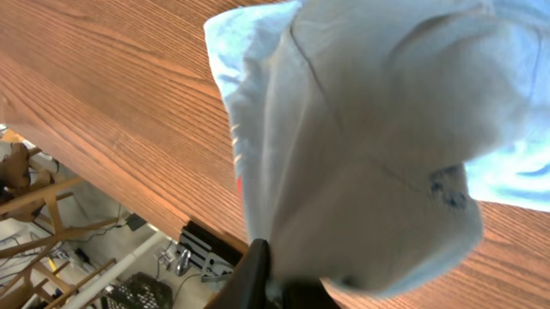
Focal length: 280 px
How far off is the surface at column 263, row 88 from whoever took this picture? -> 26.2 centimetres
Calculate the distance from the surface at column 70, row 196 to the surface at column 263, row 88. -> 241.9 centimetres
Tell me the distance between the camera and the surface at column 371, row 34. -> 22.6 centimetres
